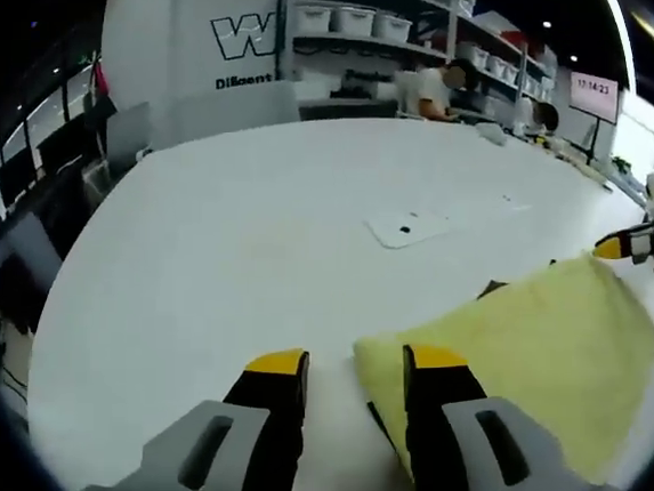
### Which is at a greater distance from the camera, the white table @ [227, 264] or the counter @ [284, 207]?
counter

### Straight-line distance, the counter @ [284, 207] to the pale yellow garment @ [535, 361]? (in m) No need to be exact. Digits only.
0.30

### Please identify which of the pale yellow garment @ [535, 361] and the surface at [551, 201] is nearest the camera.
pale yellow garment @ [535, 361]

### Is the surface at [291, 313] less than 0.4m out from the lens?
Yes.

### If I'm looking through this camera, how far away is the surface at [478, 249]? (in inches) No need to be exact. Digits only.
9

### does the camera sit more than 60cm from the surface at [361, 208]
No.

